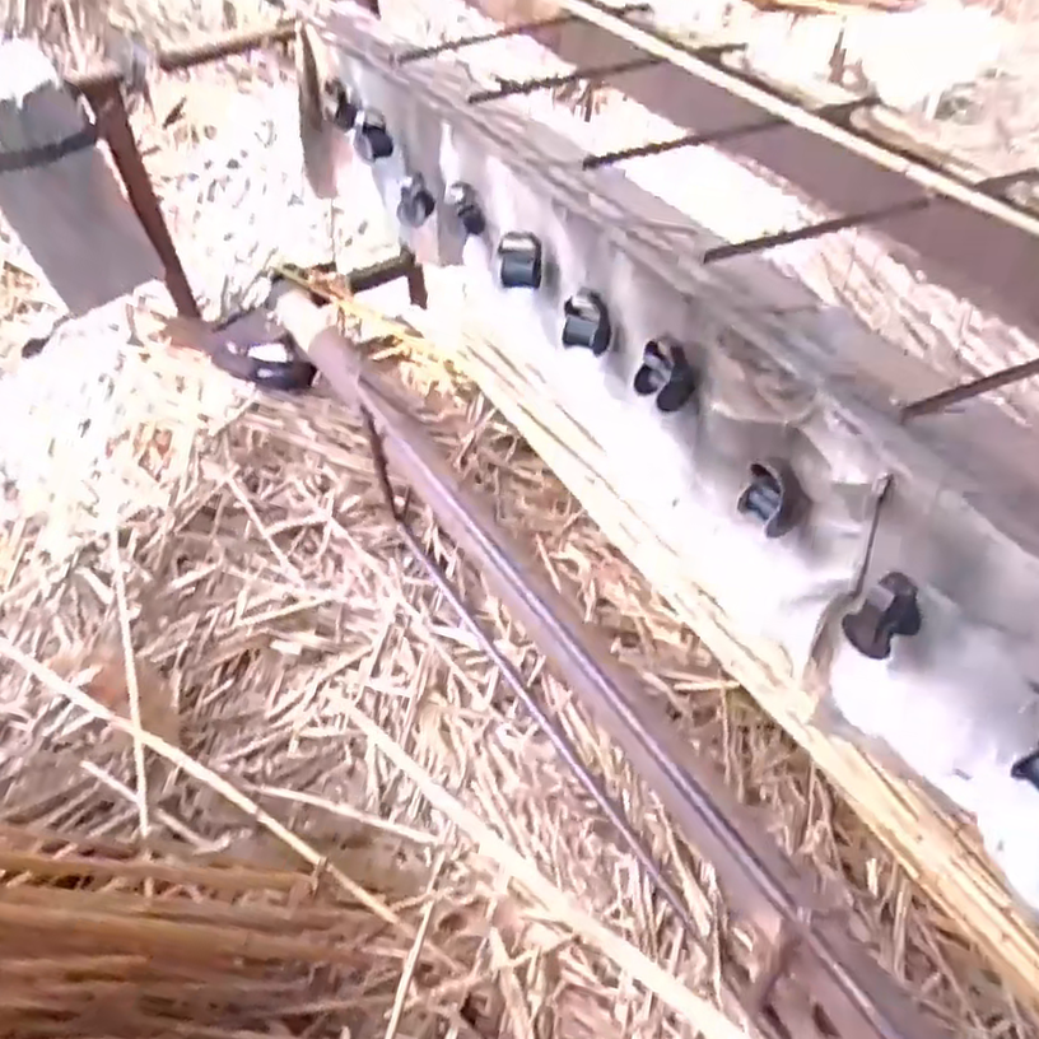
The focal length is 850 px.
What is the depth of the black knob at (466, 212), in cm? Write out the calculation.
Endpoints: (454, 182), (481, 235)
Actual span ~ 8.3 cm
Apparent span = sqrt((481 - 454)**2 + (235 - 182)**2) = 59 px
Depth = focal length * actual span / apparent span = 850 * 8.3 / 59 = 119.6 cm
